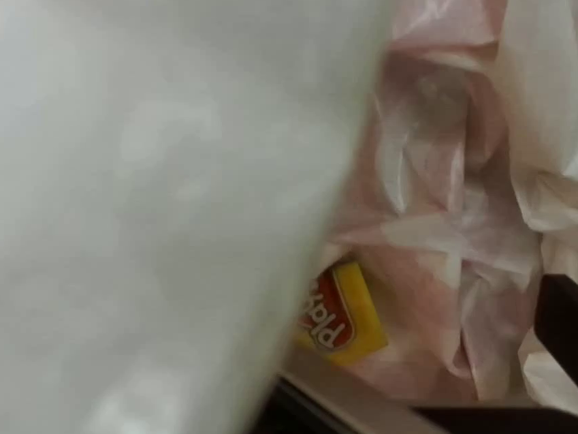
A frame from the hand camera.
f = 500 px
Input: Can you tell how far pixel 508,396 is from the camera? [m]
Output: 0.226 meters
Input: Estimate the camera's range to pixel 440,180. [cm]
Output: 17.5 centimeters
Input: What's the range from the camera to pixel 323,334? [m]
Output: 0.194 meters
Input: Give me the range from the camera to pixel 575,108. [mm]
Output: 142 millimeters
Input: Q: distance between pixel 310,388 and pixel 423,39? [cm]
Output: 9.7 centimeters
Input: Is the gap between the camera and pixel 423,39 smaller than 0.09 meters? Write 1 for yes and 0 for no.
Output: 0
